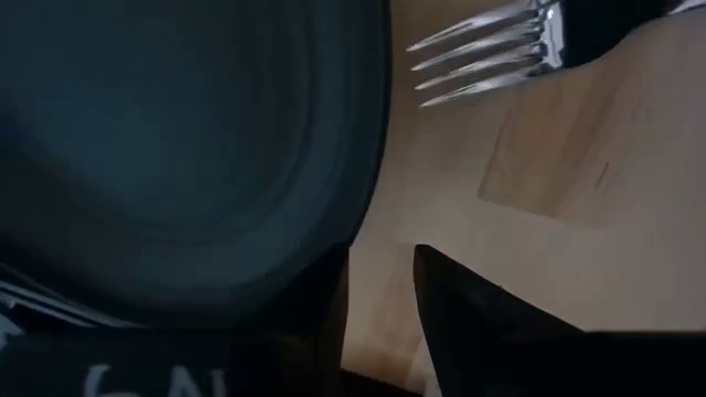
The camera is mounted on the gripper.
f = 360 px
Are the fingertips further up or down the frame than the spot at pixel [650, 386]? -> Up.
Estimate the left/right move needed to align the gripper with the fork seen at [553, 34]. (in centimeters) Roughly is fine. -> Right: 4 cm.
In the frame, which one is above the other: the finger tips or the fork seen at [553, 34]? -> The fork seen at [553, 34].
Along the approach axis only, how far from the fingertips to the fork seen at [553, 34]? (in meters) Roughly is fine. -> ~0.01 m.
